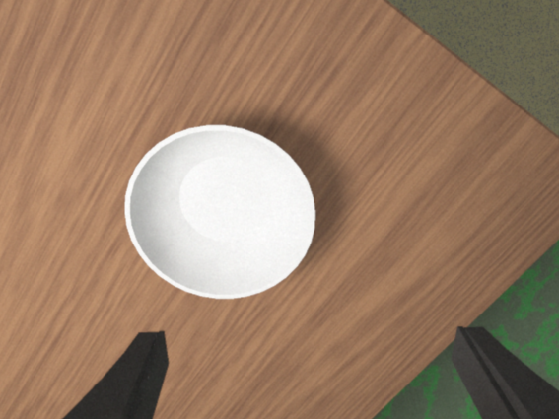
Estimate depth: the bowl located at (220, 212).
A. 13.0 inches B. 21.8 inches
A
Which is closer: pixel (247, 212), pixel (426, 329)?
A. pixel (426, 329) B. pixel (247, 212)
B
How far off is pixel (516, 192) from whoever took this picture?
A. 3.2 inches B. 13.0 inches C. 1.6 inches D. 6.4 inches
B
What is the depth value of pixel (491, 213)?
A. 8.4 inches B. 5.3 inches C. 13.2 inches
C
Is pixel (265, 242) nearer than 8 inches to the camera or not?
A. Yes B. No
B
Is the distance from the camera to pixel (56, 86) smaller than the distance from the camera to pixel (206, 317)?
A. Yes B. No
A
